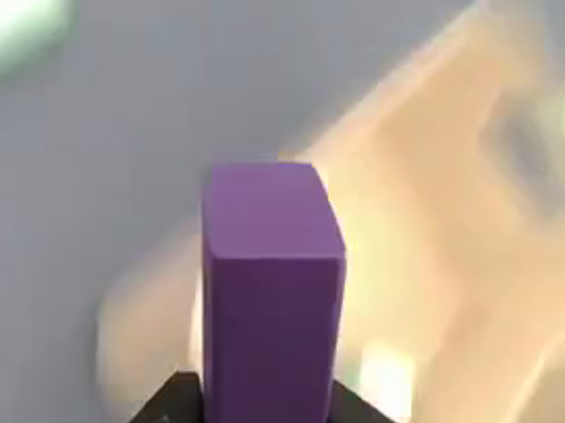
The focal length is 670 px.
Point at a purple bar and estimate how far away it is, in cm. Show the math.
Position in the image: (273, 247)
Edge pixels: (204, 409), (326, 407)
Size in the image = √((326 - 204)² + (409 - 407)²) = 122 px
True size ≈ 1.4 cm
Depth = focal length · true size / size in the image = 670 · 1.4 / 122 = 7.7 cm
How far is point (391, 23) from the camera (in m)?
0.331
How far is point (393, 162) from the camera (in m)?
0.319
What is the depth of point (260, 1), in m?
0.288
